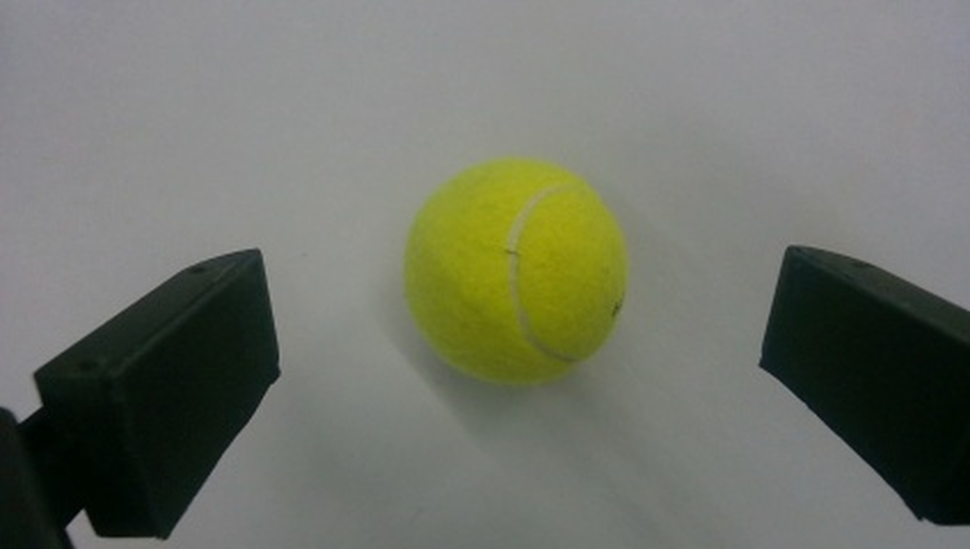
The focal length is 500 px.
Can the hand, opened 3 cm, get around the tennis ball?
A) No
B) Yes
A)
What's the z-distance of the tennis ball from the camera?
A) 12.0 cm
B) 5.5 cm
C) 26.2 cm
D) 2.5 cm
A)
